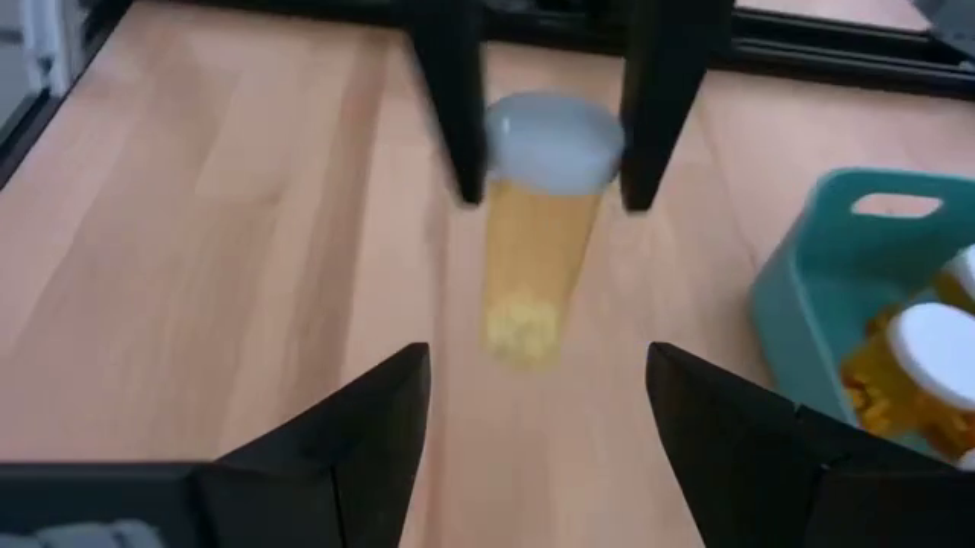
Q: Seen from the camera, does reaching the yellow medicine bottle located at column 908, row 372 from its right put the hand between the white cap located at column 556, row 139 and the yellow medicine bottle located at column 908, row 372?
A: no
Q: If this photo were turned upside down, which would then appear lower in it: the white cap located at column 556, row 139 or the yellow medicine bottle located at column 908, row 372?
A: the white cap
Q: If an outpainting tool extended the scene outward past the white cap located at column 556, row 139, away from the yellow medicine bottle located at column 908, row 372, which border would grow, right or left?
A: left
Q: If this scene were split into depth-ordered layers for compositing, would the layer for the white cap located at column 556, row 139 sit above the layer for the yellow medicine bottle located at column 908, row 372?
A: yes
